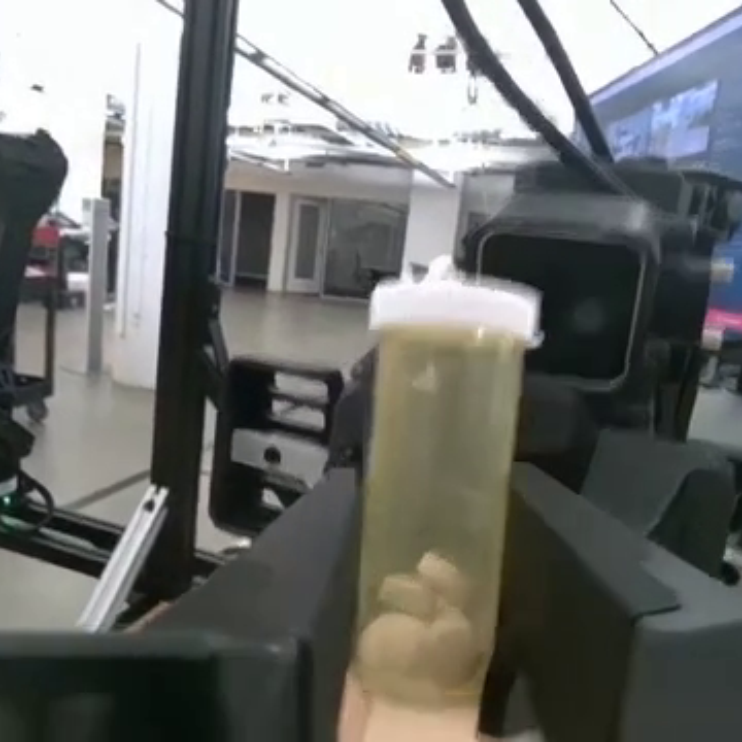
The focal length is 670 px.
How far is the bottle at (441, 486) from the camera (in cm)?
10.1
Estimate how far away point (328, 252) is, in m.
5.08
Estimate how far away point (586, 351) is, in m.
0.18
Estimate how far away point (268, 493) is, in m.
0.22
